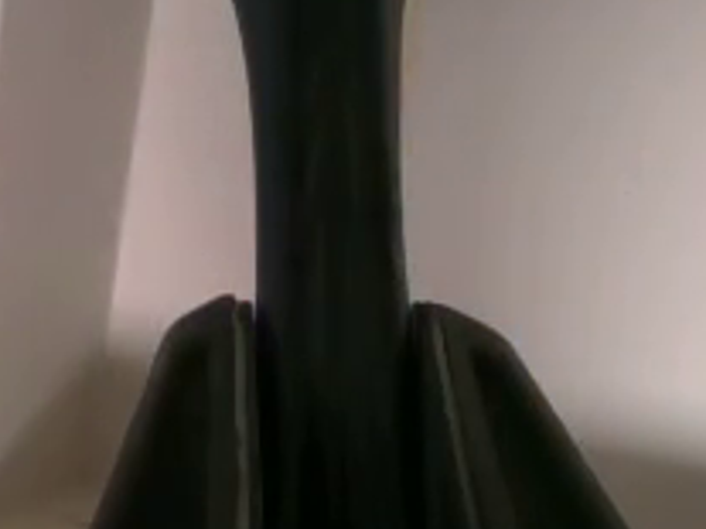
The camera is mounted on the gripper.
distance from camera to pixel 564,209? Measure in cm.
45.5 centimeters
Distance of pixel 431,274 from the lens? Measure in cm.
46.3 centimeters
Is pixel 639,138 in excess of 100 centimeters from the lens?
nope
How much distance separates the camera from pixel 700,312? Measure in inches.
17.7 inches
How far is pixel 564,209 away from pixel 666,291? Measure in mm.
51 millimeters
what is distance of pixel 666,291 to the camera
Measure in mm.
451 millimeters
